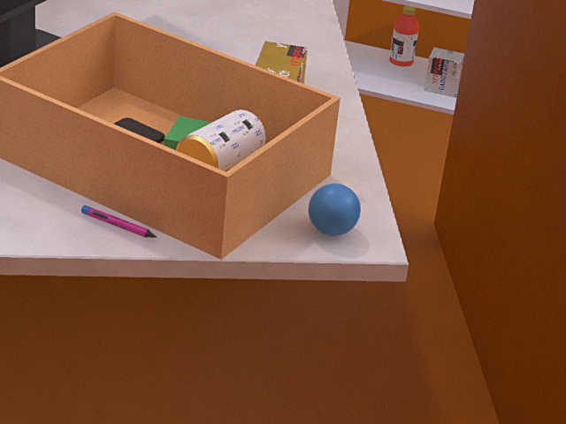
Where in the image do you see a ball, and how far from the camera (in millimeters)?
(334,209), 1672 millimeters

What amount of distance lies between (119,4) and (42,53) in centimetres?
44.4

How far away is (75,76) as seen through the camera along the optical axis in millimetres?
1894

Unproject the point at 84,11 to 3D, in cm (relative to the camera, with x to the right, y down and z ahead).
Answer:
(-32.4, -32.7, 219.6)

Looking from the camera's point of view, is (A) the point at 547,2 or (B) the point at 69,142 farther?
(A) the point at 547,2

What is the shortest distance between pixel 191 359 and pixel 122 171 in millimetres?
865

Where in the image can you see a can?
(225, 140)

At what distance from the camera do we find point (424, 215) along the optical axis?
9.720 ft

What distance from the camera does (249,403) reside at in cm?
239.5

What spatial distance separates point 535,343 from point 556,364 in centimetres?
11.1

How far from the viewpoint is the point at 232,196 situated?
5.289ft

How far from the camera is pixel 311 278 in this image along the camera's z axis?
167.8 centimetres

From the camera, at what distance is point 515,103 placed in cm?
235.8

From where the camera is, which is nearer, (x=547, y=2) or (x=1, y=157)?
(x=1, y=157)

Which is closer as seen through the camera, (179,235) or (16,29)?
(179,235)

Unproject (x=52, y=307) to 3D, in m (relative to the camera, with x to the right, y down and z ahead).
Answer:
(-0.441, 0.184, 2.572)

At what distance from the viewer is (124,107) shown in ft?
6.359

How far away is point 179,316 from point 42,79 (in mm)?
856

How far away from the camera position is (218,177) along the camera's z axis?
62.69 inches
